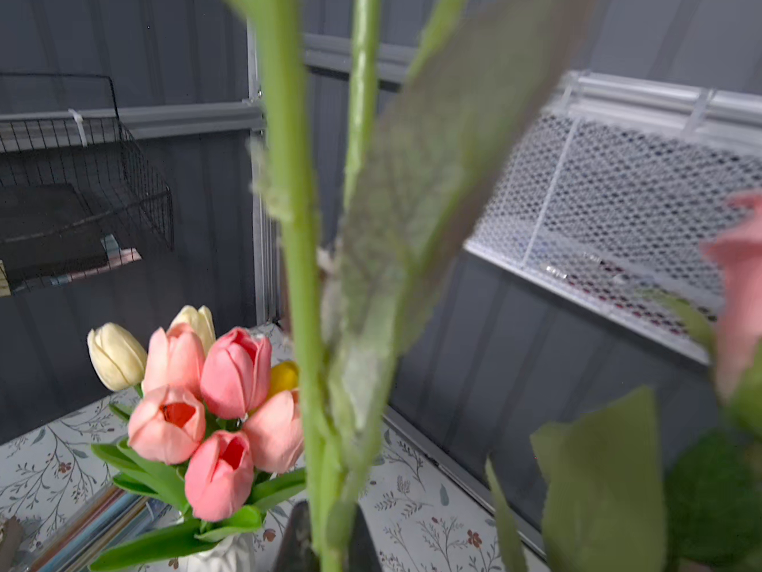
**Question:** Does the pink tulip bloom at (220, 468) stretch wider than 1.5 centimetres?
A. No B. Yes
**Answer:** B

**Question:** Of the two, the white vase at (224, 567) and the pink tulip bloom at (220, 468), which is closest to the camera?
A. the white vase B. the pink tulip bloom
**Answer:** B

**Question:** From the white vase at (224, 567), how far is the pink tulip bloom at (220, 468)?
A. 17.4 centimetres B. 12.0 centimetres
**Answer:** A

